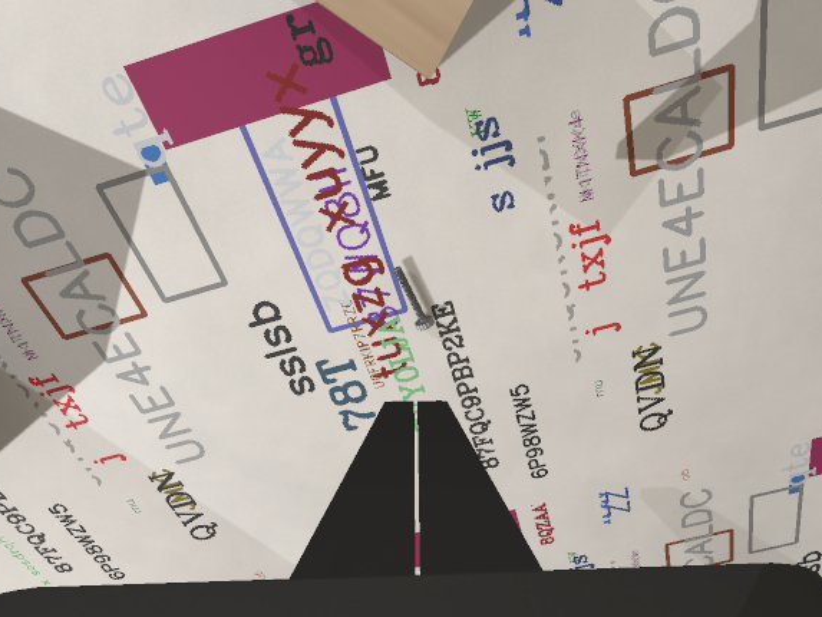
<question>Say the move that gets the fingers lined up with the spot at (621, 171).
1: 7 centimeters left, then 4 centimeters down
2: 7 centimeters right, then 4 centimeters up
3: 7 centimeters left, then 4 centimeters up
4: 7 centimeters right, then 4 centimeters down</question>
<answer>2</answer>
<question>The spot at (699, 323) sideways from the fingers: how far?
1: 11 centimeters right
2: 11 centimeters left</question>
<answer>1</answer>
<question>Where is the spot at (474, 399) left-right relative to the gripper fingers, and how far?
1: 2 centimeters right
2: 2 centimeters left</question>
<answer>1</answer>
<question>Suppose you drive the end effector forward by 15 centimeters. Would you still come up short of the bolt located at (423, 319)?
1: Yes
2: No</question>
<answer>2</answer>
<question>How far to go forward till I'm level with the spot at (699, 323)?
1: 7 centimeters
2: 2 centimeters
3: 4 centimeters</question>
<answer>1</answer>
